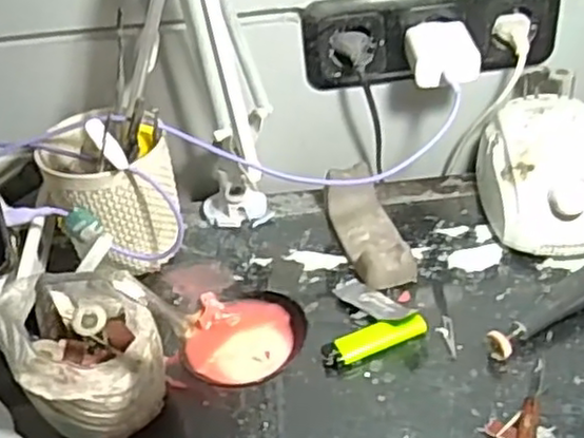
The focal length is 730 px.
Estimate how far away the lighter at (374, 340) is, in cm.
53.9
